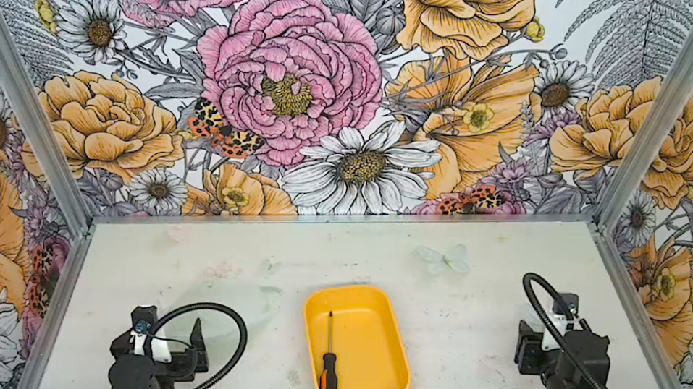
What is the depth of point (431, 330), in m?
1.071
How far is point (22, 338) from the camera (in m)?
1.042
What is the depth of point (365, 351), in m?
1.014
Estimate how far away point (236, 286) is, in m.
1.124
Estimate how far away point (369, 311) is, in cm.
107.3
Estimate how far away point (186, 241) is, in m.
1.198
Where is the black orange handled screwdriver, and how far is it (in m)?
(329, 386), 0.945 m
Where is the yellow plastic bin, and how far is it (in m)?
(360, 325), 1.056 m
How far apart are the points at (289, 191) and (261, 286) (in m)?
0.238
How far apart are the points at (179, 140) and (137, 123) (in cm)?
8.6
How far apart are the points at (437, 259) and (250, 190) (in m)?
0.435
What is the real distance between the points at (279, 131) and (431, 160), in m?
0.324
